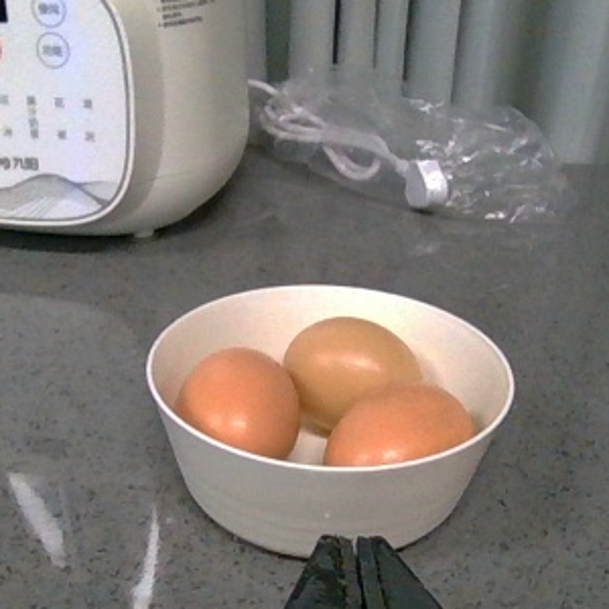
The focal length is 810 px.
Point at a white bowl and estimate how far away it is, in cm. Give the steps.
Position in the image: (277, 504)
Opposite edges: (168, 432), (510, 401)
Size in the image = √((510 - 168)² + (432 - 401)²) = 343 px
Actual size ≈ 10.7 cm
Depth = focal length · actual size / size in the image = 810 · 10.7 / 343 = 25.3 cm
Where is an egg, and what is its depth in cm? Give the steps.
Position in the image: (236, 396)
Opposite edges: (189, 374), (299, 421)
Size in the image = √((299 - 189)² + (421 - 374)²) = 120 px
Actual size ≈ 4.0 cm
Depth = focal length · actual size / size in the image = 810 · 4.0 / 120 = 27.0 cm
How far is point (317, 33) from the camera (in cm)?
63.5
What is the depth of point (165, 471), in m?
0.29
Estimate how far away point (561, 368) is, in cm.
36.3
